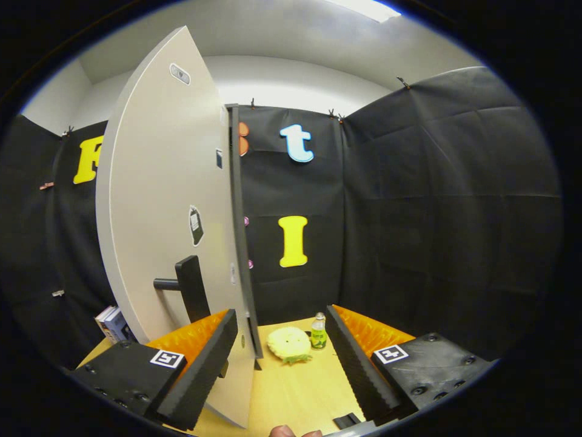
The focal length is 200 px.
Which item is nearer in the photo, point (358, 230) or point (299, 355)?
point (299, 355)

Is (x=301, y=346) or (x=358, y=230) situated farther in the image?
(x=358, y=230)

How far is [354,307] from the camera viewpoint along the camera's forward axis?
112.3 cm

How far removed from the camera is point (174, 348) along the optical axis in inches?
2.77

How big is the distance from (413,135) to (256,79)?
111.4 centimetres

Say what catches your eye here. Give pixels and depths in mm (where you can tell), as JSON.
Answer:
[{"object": "small green bottle", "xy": [319, 331], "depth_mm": 615}, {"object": "wooden table", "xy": [304, 388]}, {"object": "pale shoe cabinet door", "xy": [159, 200]}, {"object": "black handle", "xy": [188, 288]}]

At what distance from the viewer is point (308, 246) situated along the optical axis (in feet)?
3.862

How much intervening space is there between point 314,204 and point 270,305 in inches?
29.87

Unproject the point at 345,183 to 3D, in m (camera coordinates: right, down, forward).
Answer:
(0.361, -0.263, 1.254)

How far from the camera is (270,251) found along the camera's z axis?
1.098 m

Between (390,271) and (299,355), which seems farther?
(390,271)

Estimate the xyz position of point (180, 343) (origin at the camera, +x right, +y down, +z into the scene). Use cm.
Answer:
(-6.2, 8.1, 7.8)

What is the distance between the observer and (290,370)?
49.9cm

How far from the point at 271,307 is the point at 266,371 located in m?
0.618

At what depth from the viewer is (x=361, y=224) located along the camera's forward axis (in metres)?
1.145

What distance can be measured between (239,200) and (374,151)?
0.935 meters

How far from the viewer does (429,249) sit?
0.744m

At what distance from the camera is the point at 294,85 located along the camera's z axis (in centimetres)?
117.2
